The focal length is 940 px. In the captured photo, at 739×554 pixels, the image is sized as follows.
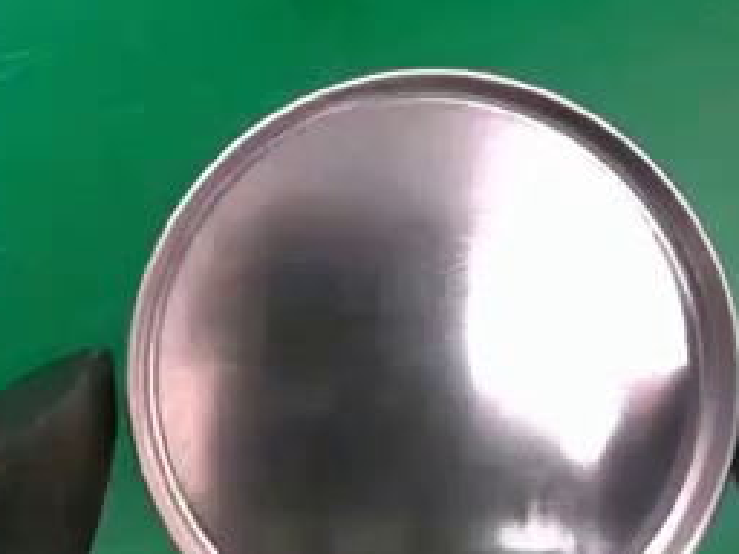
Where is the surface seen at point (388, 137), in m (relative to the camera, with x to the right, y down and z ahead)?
(0.002, -0.016, 0.107)

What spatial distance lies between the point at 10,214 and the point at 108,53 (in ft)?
0.129

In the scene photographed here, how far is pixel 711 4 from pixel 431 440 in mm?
145

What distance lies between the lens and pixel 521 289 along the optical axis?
106mm

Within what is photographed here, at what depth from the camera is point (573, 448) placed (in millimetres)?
104

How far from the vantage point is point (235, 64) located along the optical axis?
0.195 metres

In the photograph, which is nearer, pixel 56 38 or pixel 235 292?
pixel 235 292

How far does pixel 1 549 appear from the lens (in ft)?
0.257

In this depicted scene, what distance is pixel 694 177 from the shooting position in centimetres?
20.3

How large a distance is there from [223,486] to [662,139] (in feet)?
0.452

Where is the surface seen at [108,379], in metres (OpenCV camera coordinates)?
(-0.029, 0.011, 0.103)

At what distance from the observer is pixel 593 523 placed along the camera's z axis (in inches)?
4.07

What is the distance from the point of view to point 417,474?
0.103 metres

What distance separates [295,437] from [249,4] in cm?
12.0

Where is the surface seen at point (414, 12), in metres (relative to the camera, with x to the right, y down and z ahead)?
(0.009, -0.057, 0.199)

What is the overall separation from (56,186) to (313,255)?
105 mm

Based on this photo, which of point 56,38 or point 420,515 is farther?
point 56,38

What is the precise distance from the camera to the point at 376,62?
0.647 feet

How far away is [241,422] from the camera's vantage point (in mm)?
104

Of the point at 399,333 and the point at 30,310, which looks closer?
the point at 399,333

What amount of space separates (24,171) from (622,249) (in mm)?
132
